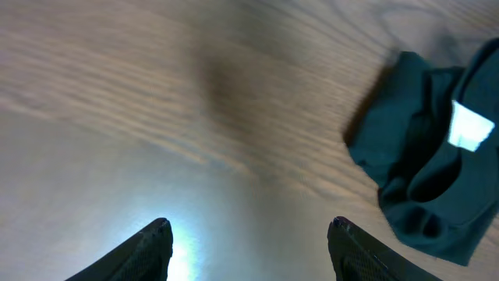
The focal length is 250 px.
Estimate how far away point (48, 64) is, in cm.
25.9
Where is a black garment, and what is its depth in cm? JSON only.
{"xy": [435, 178], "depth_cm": 25.8}
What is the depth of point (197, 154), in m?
0.281
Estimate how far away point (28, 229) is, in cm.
24.8
